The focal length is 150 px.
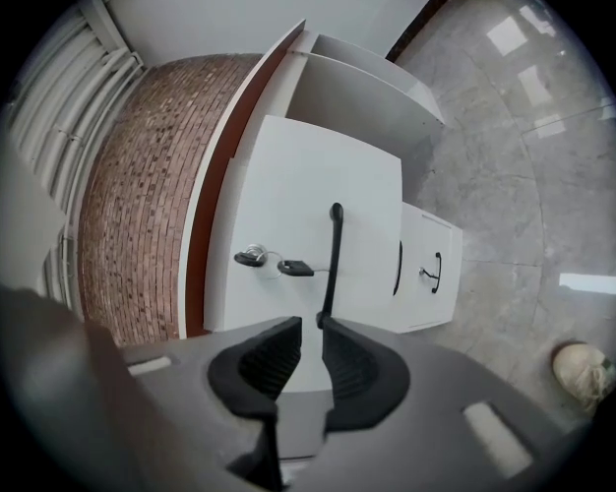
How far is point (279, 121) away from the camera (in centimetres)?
13.2

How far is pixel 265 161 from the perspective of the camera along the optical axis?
0.422ft

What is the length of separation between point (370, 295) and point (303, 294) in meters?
0.069

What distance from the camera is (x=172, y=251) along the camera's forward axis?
70.2cm

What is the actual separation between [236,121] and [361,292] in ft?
1.120

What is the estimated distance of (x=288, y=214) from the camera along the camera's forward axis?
130 mm

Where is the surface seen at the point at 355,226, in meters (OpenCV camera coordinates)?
(0.046, -0.019, 0.140)

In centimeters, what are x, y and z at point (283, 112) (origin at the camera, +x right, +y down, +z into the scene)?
(-5.5, -30.4, 26.9)

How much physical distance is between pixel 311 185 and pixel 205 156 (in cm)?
17.6

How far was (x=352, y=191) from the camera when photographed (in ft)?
0.465

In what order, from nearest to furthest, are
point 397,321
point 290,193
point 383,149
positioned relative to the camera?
point 290,193
point 397,321
point 383,149

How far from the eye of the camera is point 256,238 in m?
0.125

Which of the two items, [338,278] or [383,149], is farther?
[383,149]

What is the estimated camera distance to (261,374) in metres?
0.065

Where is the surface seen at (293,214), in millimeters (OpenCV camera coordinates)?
(-13, -29, 131)

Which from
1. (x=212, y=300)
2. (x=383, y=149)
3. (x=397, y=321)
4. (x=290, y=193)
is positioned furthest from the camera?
(x=383, y=149)

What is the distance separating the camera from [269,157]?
12.9 cm

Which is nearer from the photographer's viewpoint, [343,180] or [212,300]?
[343,180]

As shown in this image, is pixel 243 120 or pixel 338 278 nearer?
pixel 338 278

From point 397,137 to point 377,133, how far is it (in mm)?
108

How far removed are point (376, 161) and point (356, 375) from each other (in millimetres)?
198

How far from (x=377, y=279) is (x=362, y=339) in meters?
0.087

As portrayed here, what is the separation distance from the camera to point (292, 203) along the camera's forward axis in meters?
0.131
